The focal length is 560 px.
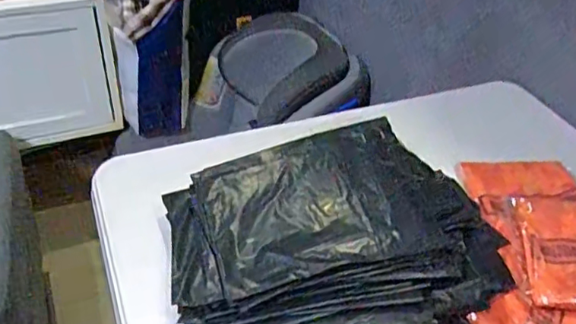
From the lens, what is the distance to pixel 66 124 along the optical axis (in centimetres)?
134.2

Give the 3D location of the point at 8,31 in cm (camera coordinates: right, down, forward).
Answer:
(-59.6, -27.8, 118.6)

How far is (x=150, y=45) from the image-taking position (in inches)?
50.34

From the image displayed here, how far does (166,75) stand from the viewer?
1375 millimetres

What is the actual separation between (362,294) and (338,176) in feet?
0.41

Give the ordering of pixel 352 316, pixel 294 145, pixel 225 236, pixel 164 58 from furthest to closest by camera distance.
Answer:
pixel 164 58 → pixel 294 145 → pixel 225 236 → pixel 352 316

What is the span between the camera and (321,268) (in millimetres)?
445

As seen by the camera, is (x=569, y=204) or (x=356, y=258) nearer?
(x=356, y=258)

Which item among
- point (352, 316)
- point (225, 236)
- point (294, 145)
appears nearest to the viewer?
point (352, 316)

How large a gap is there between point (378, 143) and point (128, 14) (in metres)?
0.87

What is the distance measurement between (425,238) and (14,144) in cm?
106.9

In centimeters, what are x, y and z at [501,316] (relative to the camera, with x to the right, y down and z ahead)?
(18.3, 13.2, 47.7)

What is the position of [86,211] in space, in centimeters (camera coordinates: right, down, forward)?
(-54.7, 13.3, 150.6)

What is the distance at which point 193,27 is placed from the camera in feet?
4.24

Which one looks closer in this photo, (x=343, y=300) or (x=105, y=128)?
(x=343, y=300)

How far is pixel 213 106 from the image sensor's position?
4.745 feet

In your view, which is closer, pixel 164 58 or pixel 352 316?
pixel 352 316

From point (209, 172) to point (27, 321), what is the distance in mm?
884

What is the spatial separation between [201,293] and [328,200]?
13.8 cm

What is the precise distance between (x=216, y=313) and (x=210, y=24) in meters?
0.98

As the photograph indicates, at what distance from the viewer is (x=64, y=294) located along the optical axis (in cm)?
137.0

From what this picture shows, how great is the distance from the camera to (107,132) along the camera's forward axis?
4.573ft

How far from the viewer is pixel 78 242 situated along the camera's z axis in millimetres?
1516
